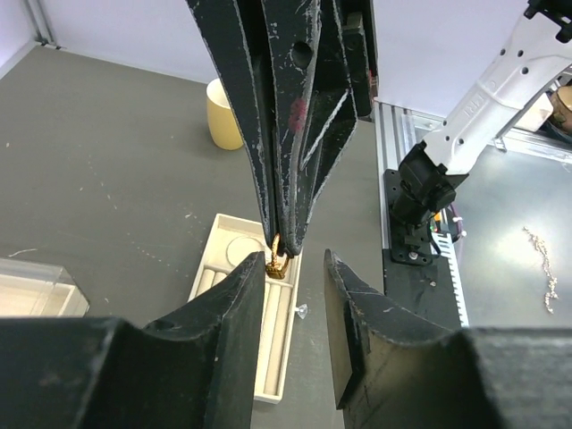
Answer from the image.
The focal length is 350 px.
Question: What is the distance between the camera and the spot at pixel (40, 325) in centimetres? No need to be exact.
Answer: 3

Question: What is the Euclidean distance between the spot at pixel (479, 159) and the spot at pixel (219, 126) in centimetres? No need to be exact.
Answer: 56

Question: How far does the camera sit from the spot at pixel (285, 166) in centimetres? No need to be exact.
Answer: 14

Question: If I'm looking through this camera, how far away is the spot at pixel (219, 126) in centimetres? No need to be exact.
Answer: 58

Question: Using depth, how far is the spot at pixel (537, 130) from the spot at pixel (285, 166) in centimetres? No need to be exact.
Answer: 96

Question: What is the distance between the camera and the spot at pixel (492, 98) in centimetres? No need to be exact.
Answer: 41

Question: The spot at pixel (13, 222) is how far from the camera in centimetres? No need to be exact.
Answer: 47

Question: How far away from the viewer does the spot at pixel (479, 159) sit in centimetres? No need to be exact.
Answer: 75

